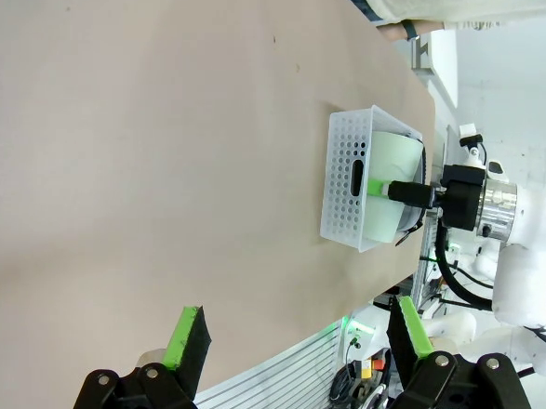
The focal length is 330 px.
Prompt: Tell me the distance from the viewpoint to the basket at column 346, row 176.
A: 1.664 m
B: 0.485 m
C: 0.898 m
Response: B: 0.485 m

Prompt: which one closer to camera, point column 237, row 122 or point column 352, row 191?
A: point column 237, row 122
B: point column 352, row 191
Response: A: point column 237, row 122

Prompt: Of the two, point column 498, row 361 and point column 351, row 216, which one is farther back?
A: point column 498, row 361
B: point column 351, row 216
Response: B: point column 351, row 216

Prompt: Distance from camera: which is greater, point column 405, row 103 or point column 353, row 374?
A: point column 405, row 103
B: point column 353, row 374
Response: B: point column 353, row 374

